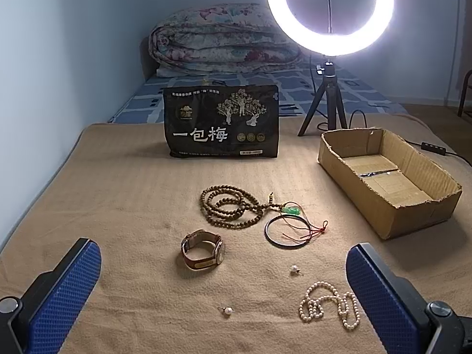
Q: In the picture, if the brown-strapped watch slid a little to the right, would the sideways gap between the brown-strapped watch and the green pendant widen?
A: no
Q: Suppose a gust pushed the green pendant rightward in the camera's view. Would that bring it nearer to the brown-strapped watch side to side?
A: no
